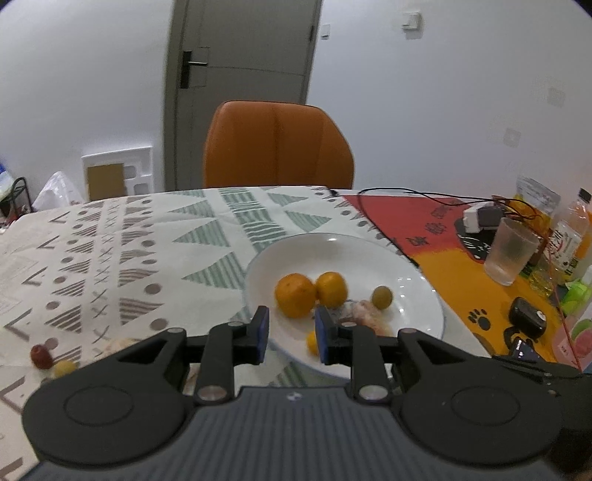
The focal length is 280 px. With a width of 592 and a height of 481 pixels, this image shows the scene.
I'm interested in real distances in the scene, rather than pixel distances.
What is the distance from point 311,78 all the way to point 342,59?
348mm

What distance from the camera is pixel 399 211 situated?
0.571 meters

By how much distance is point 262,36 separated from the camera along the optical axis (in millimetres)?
1288

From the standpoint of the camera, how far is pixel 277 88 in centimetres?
152.1

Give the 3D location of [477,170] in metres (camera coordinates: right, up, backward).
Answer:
(0.591, 0.248, -0.716)

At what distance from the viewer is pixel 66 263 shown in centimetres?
27.2

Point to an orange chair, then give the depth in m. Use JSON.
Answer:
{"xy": [278, 148], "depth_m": 0.801}

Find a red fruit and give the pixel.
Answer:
(41,355)

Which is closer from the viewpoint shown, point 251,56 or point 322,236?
point 322,236

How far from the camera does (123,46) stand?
996 millimetres

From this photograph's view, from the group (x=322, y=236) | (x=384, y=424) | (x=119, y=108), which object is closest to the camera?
(x=384, y=424)

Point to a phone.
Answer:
(525, 350)

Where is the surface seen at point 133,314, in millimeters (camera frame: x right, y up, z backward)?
(-162, -68, -240)

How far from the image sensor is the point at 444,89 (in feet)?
2.442

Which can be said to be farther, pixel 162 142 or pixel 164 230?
pixel 162 142

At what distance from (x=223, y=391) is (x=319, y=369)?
14.3 cm

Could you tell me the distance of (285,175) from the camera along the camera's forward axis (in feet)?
2.740

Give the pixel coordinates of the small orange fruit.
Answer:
[312, 340]

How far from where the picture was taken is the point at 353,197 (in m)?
0.592

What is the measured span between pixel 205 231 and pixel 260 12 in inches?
62.87

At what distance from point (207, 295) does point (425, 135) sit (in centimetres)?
96.9

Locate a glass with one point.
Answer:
(513,252)

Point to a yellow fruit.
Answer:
(64, 368)
